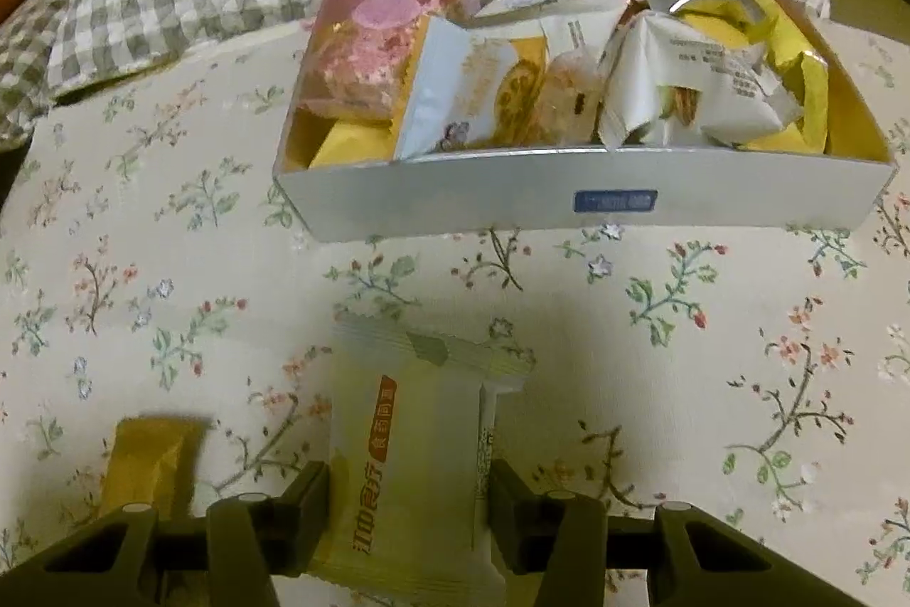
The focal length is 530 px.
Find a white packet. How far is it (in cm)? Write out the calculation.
Pixel: (411, 400)
Edge pixels: (404, 598), (434, 335)
Apparent size = sqrt((434 - 404)^2 + (598 - 335)^2) = 265 px
True size ≈ 7.0 cm
Distance = focal length * true size / apparent size = 530 * 7.0 / 265 = 14.0 cm
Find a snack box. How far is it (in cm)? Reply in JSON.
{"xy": [515, 188], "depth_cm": 17.9}
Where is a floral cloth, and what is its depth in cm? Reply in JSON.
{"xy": [791, 383], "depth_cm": 15.6}
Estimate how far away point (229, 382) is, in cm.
20.7
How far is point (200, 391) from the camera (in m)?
0.208
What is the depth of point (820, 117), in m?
0.160
